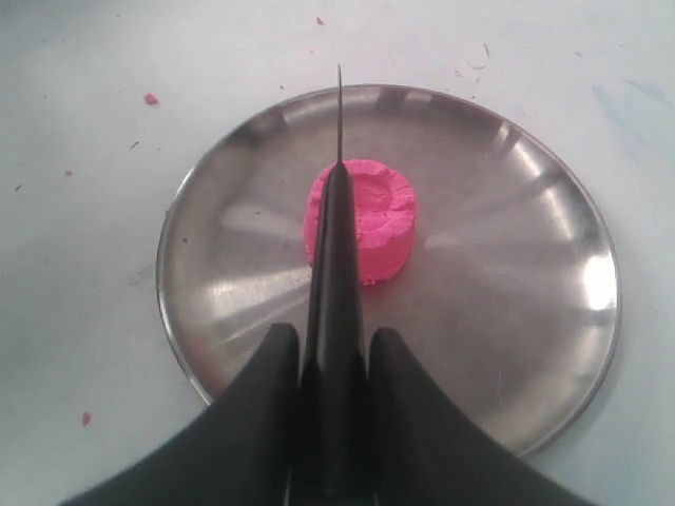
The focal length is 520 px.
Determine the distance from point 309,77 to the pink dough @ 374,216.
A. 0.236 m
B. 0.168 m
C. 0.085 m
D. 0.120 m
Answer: B
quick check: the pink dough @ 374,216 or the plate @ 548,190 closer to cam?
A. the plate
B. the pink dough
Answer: B
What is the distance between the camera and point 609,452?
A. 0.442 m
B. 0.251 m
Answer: B
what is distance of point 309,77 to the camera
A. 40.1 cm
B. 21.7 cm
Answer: A
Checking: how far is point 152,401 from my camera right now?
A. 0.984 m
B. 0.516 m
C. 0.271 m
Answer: C
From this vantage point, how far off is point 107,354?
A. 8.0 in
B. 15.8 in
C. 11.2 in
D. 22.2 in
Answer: C
